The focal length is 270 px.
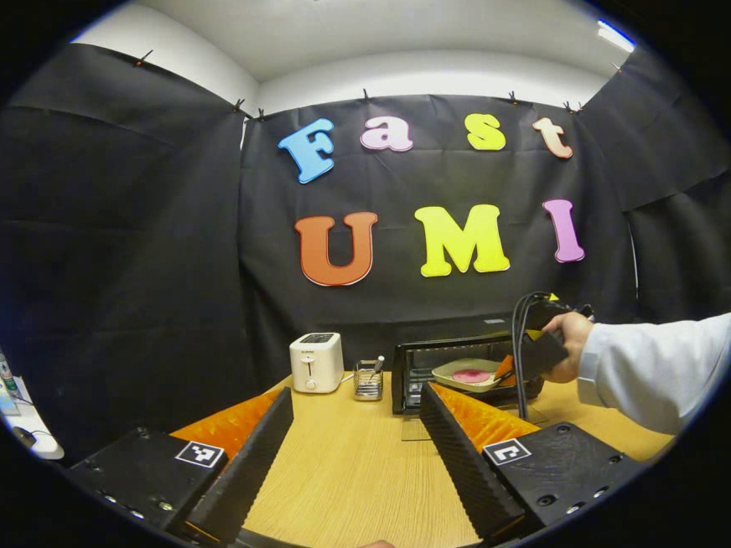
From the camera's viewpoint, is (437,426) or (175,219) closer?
(437,426)

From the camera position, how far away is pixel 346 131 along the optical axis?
1.03 meters

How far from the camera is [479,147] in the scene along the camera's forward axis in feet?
3.14

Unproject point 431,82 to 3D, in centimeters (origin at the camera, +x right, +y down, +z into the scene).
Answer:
(38.6, -123.6, 111.7)

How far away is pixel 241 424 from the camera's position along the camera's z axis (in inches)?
3.57

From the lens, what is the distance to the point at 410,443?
0.39 metres

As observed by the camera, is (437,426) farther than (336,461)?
No

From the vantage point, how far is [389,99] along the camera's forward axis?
103.7 centimetres

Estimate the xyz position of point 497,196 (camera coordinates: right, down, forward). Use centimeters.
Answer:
(52.7, -35.0, 93.6)

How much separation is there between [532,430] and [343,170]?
111.0cm

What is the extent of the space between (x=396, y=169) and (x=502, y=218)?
18.60 inches

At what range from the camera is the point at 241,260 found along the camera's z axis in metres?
0.98

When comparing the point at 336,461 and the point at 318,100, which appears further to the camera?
the point at 318,100

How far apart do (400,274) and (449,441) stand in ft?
2.85

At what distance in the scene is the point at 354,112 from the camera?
1040 millimetres

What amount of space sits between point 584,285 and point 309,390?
3.574ft

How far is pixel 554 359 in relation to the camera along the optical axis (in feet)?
0.86
